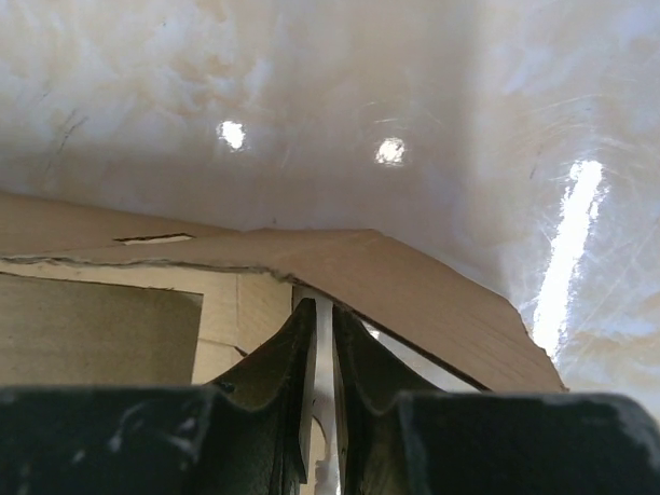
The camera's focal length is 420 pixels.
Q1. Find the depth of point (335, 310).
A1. 132 millimeters

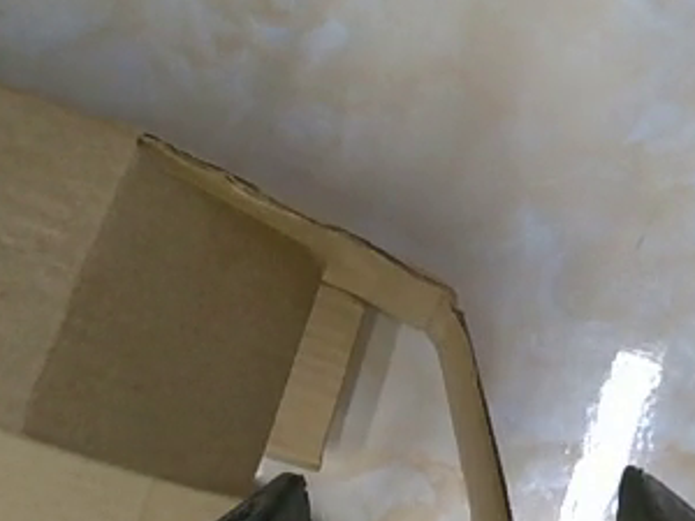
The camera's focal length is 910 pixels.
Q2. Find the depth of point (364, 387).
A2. 234 millimeters

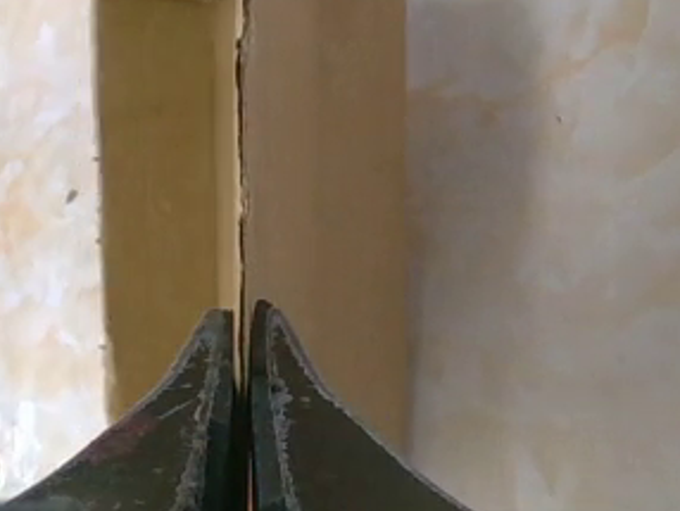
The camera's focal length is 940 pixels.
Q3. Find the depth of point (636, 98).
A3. 283 millimeters

